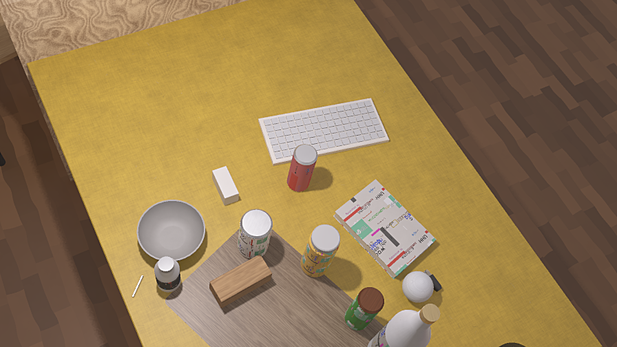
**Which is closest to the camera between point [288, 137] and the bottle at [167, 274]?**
The bottle at [167, 274], I think.

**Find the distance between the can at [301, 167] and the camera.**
I'd say 1.30 m.

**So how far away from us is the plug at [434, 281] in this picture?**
Close to 1.33 m.

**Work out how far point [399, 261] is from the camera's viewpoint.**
The depth is 1.33 m.

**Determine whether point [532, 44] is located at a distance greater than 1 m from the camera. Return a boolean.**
true

